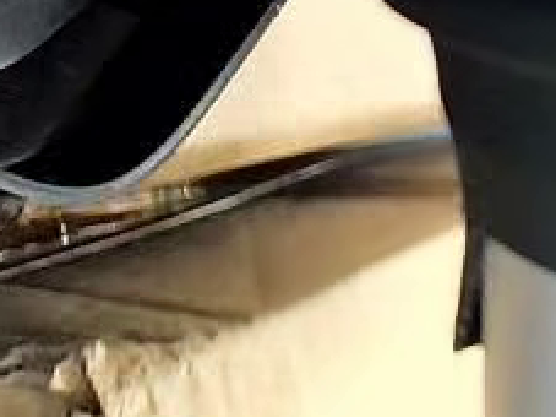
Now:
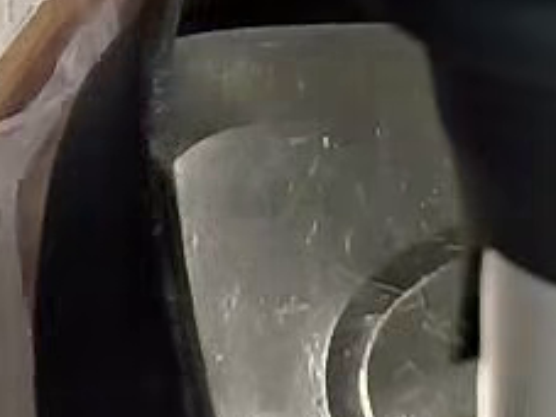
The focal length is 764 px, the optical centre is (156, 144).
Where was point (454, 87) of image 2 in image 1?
on the gripper
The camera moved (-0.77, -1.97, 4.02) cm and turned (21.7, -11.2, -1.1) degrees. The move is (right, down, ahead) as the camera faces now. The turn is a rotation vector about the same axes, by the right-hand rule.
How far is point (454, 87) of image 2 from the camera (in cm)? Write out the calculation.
In image 1: it moves with the camera, so can't triangulate
Depth ≈ 6.2 cm
